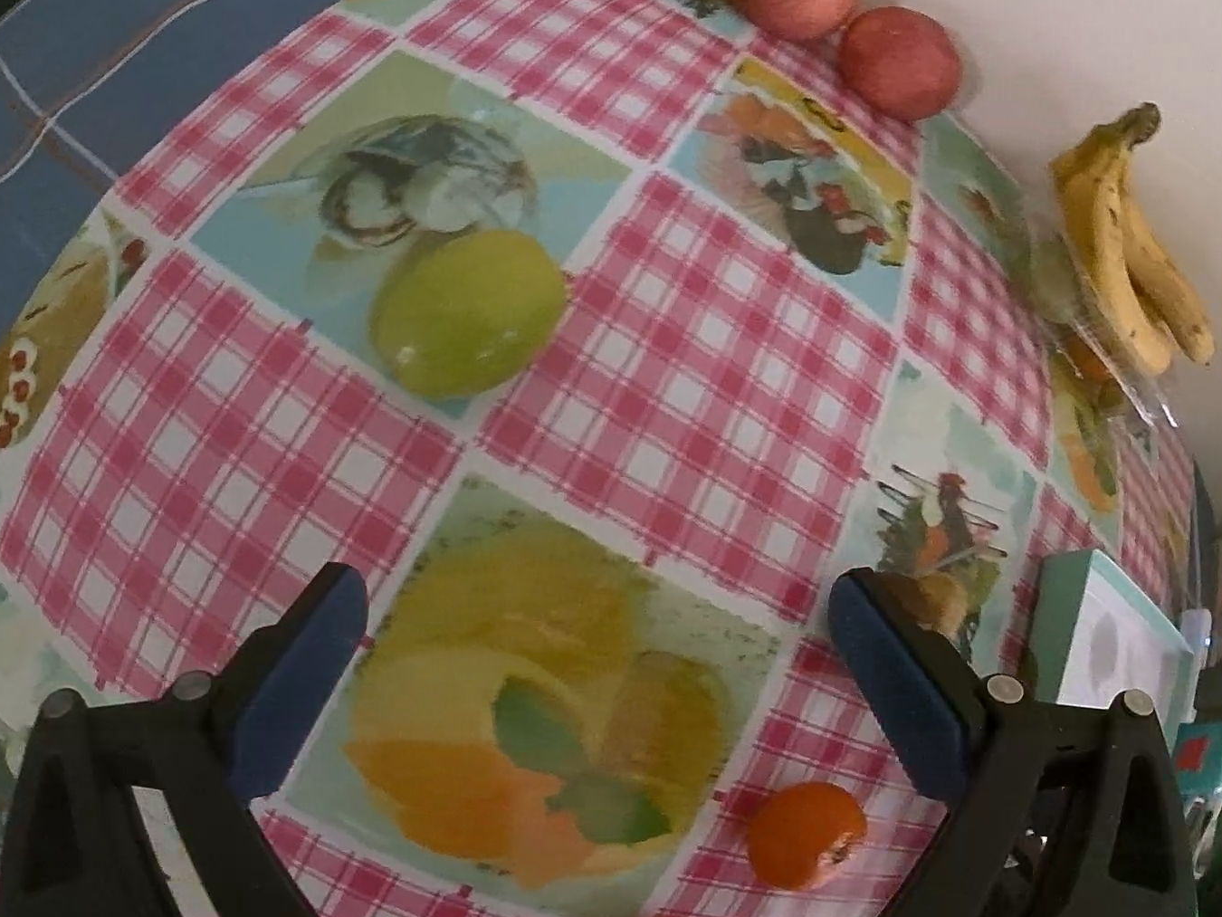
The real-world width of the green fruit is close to 49 millimetres.
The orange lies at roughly 110 millimetres from the camera.
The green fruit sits 126 millimetres from the camera.
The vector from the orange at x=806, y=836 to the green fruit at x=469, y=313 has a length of 165 millimetres.
